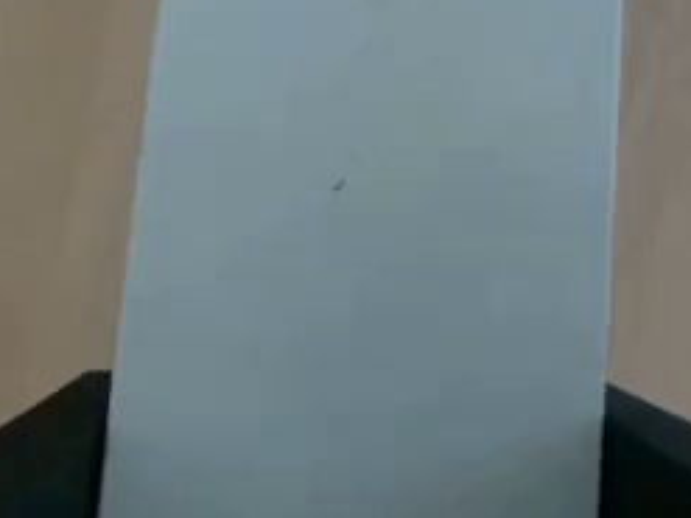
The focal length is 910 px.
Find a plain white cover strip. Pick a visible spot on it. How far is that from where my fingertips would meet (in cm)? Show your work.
Where the fingertips would meet: at (306, 413), depth ≈ 11.0 cm
Plain white cover strip: at (356, 466), depth ≈ 8.2 cm
Forward = object depth - fingertip depth = 8.2 - 11.0 = -2.8 cm
Right of the fingertips ≈ 0.2 cm
Down from the fingertips ≈ 0.0 cm
Straight-line distance = sqrt(forward^2 + right^2 + down^2) = sqrt((-2.8)^2 + 0.2^2 + 0.0^2) = 2.8 cm
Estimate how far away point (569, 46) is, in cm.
8.9
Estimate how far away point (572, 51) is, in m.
0.09
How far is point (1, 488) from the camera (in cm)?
7.1
